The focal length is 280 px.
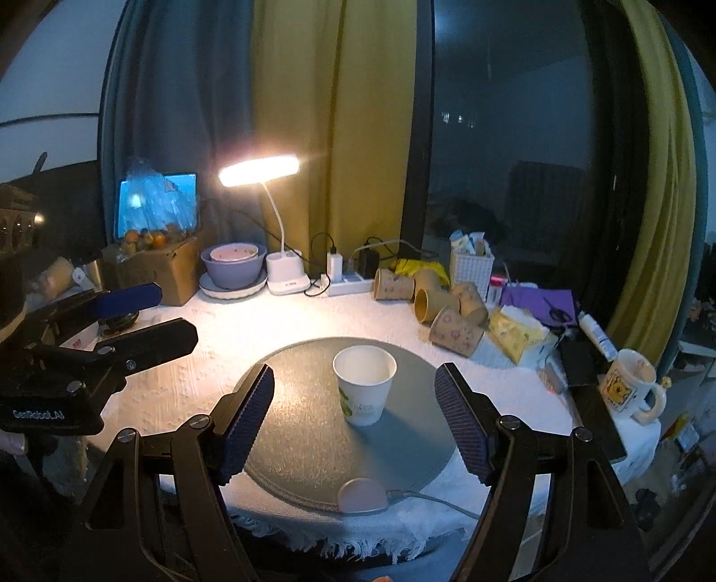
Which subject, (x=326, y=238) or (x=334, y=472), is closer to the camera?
(x=334, y=472)

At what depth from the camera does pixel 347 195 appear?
62.5cm

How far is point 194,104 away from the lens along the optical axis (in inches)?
19.16

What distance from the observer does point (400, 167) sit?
1.971 feet

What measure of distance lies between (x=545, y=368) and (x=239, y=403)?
48.3 cm

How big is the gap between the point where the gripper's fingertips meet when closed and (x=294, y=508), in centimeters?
20.6

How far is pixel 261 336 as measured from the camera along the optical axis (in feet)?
1.57

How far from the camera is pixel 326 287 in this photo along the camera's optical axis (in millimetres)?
655

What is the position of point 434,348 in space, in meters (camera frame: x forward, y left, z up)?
(0.472, -0.143, -0.095)

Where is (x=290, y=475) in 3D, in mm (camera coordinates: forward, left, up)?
(246, 69, -194)

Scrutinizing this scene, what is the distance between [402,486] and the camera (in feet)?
0.79

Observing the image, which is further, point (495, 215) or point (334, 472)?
point (495, 215)

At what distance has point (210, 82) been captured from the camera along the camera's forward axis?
45.9 centimetres

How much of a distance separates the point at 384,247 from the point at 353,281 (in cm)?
12.1

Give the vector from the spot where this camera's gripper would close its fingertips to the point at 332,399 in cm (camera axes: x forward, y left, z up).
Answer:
(22.9, 3.1, -10.5)

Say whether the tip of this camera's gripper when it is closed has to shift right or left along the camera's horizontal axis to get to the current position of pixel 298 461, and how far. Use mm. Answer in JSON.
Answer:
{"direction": "left", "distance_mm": 64}

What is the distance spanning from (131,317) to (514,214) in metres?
1.20

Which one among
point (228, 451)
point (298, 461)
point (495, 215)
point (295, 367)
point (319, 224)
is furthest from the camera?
point (495, 215)

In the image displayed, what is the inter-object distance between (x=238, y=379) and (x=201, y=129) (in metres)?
0.61

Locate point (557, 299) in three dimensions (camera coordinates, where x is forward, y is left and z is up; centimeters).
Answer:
(54.4, -50.0, -1.0)

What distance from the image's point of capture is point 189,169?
0.58 m

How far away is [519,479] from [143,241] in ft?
2.23

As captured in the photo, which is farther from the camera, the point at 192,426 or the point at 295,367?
the point at 295,367

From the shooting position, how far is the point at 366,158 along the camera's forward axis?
22.90 inches

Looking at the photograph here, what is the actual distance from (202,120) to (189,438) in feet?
2.44

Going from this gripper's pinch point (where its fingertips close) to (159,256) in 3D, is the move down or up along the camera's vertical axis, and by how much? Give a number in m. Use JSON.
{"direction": "up", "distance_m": 0.119}

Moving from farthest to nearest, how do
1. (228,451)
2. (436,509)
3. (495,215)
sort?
(495,215) > (436,509) > (228,451)
